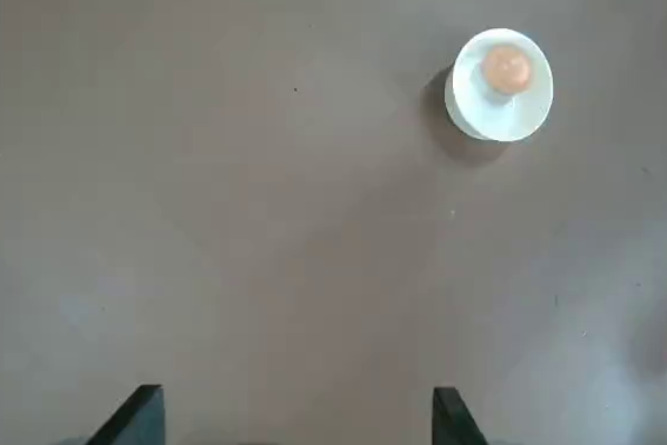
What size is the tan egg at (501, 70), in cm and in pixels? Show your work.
Actual size ≈ 5.1 cm
Edges: (481, 70), (531, 70)
Apparent size = 531 - 481 = 50 px
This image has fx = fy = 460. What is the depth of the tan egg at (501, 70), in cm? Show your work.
Depth = focal length * actual size / apparent size = 460 * 5.1 / 50 = 46.9 cm
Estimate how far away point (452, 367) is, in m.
0.533
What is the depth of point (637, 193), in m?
0.572
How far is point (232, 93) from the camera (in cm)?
47.6
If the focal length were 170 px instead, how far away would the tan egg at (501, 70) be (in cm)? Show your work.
Depth = focal length * actual size / apparent size = 170 * 5.1 / 50 = 17.3 cm
